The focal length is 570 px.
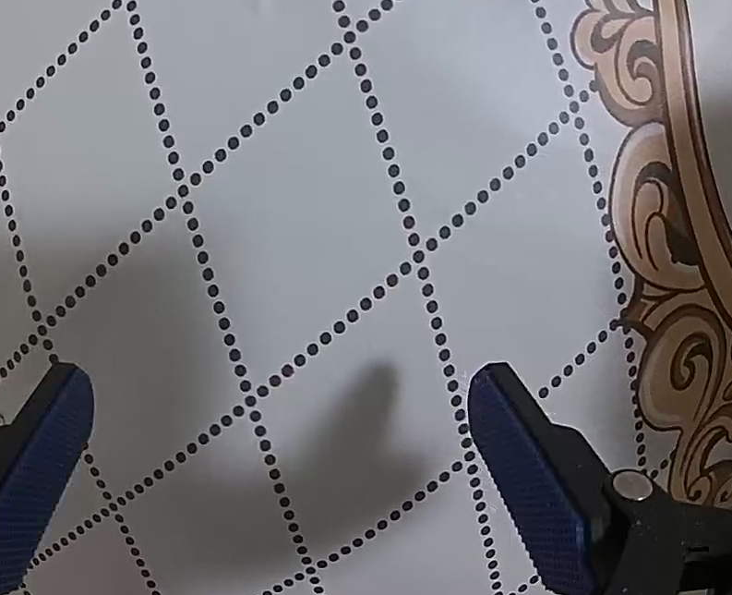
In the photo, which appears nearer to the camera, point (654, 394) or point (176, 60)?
point (176, 60)

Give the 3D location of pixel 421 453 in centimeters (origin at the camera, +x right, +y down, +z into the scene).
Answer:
(2.6, 7.0, 24.5)

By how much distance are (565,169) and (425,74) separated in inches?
2.86

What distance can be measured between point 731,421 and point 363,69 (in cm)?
26.2

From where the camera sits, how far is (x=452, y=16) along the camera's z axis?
8.39 inches

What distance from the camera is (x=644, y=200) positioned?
231 mm

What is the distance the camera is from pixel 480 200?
228 mm

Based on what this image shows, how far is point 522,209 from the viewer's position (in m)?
0.229

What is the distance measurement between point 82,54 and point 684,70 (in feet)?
0.918

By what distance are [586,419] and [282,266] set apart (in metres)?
0.158

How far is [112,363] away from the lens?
0.761 feet

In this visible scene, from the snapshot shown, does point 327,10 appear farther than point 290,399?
No

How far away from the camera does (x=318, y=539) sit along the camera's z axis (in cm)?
25.0

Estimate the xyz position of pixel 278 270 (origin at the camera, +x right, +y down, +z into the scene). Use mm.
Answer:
(-36, -11, 228)

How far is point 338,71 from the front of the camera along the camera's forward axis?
21.5 centimetres

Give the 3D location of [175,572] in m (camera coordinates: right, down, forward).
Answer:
(-0.090, 0.145, 0.253)

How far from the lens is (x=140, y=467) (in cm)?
24.1

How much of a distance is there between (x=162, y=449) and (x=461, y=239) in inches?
6.32

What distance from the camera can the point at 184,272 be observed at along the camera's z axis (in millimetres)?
226

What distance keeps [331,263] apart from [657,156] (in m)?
0.156

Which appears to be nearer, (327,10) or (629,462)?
(327,10)
